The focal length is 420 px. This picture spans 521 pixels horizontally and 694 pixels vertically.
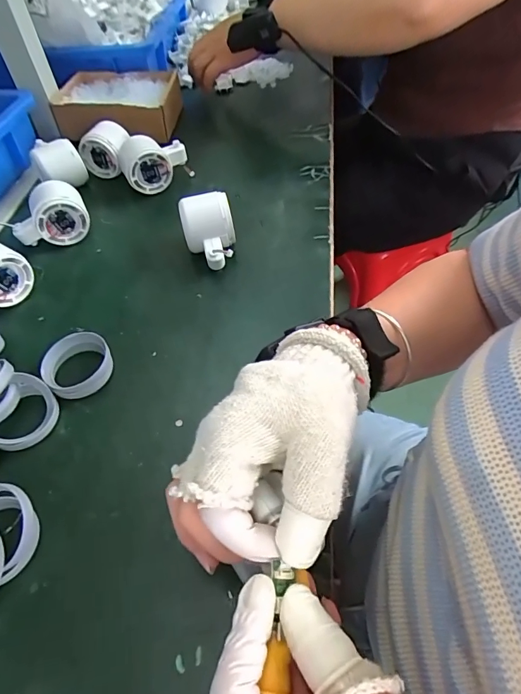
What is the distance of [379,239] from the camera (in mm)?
897

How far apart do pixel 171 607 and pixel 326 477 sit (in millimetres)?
155

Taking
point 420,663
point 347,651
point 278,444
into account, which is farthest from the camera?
point 420,663

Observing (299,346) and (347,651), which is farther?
(299,346)

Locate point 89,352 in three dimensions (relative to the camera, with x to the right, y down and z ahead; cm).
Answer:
(-16.3, 0.5, 40.3)

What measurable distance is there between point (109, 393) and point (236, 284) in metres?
0.17

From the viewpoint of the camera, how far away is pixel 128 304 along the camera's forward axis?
44.4 cm

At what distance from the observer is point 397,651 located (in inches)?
10.61

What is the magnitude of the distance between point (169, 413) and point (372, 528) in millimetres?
203

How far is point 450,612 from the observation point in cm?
23.7

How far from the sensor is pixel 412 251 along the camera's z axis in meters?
1.01

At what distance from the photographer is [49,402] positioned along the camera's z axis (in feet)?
1.18

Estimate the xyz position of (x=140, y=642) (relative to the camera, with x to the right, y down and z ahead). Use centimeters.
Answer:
(-7.4, 18.1, 25.9)

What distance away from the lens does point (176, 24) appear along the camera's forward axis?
35.05 inches

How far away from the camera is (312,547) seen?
195 millimetres

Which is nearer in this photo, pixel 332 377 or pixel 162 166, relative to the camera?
pixel 332 377

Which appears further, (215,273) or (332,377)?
(215,273)

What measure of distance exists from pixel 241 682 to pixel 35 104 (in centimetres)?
72.9

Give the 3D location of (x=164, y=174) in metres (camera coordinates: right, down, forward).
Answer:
(-0.125, -0.226, 0.554)

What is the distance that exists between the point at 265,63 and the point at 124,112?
32.1 centimetres

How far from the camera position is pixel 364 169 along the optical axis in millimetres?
789

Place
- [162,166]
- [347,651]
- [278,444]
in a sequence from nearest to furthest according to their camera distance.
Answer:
[347,651] < [278,444] < [162,166]

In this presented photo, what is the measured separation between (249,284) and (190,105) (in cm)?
51.1
